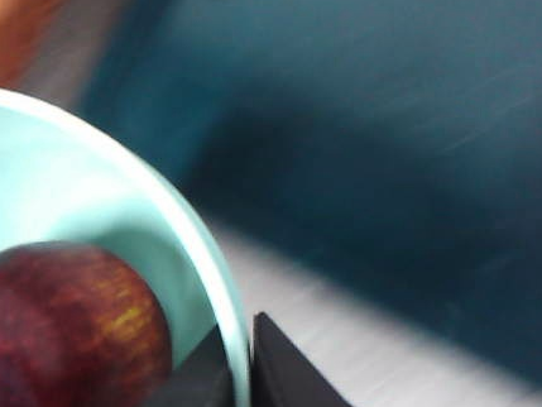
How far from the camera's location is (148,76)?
0.256m

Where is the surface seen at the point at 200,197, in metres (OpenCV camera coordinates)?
(-0.030, -0.002, 0.240)

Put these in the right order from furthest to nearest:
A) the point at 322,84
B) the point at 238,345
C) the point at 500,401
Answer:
the point at 322,84 → the point at 500,401 → the point at 238,345

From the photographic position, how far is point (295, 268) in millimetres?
225

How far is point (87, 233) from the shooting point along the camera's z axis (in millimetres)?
151

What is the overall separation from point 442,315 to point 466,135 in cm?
6.8

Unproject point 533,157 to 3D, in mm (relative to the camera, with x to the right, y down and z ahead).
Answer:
(95, -17, 213)

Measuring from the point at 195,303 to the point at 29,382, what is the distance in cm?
4.9

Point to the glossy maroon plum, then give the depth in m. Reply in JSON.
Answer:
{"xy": [5, 370], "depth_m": 0.102}

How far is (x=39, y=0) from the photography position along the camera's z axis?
259 millimetres

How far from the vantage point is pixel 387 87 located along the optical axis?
0.751ft

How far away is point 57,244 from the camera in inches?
5.04

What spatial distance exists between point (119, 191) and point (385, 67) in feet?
0.440

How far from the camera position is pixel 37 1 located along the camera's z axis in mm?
257

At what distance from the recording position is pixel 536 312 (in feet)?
0.669

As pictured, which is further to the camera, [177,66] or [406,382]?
[177,66]

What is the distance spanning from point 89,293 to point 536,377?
0.157 m

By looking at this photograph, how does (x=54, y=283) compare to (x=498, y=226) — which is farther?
(x=498, y=226)
